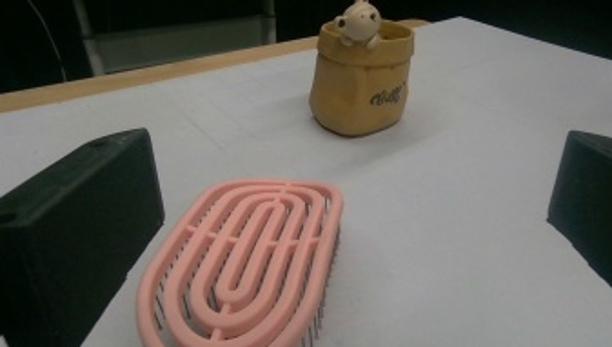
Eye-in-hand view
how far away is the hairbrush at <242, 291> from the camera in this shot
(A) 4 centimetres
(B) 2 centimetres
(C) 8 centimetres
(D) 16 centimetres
(D) 16 centimetres
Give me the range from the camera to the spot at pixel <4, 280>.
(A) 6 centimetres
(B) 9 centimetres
(A) 6 centimetres
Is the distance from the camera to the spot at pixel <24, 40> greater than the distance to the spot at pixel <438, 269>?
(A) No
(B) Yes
(B) Yes
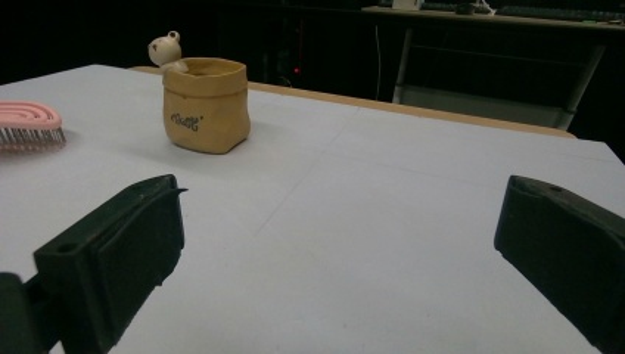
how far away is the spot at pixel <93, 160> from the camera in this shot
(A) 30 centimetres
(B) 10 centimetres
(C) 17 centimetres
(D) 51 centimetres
(A) 30 centimetres
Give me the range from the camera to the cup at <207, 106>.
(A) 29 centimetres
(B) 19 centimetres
(A) 29 centimetres
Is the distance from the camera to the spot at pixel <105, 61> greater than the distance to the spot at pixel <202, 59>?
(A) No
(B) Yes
(B) Yes
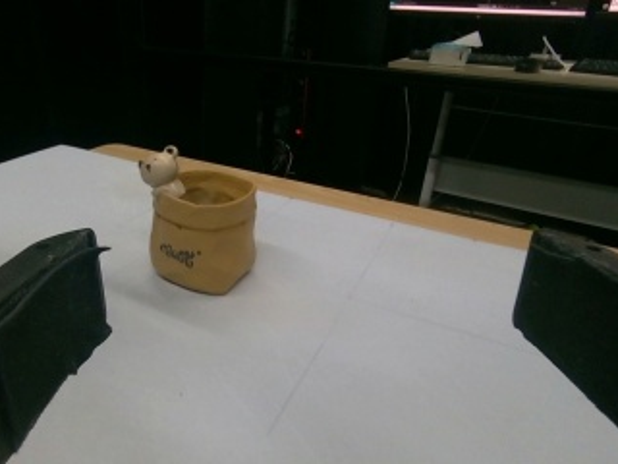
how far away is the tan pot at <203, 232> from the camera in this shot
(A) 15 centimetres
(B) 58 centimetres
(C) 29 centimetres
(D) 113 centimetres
(C) 29 centimetres
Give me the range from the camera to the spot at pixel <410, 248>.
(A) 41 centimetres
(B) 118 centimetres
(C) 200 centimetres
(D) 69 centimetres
(A) 41 centimetres
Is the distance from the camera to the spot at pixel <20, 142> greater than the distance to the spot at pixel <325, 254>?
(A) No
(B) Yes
(B) Yes
